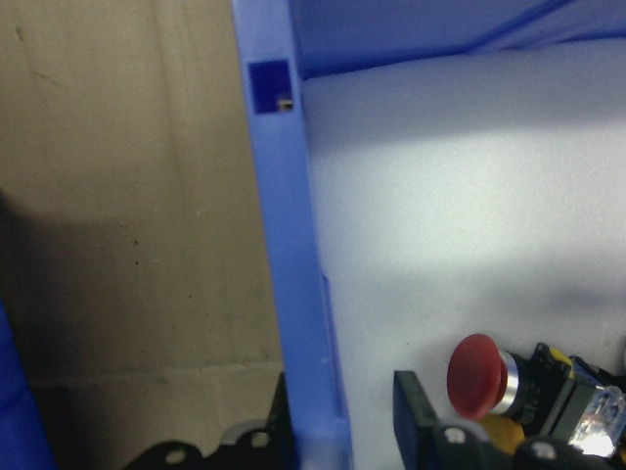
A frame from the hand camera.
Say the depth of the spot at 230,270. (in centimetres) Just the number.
23.9
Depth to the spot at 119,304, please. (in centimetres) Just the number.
24.3
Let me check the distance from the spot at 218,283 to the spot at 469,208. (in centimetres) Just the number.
13.4
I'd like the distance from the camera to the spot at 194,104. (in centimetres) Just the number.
22.0
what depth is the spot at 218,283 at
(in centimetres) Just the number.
24.1
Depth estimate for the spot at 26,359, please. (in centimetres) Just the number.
25.1
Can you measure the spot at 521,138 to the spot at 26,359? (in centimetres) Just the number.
28.5
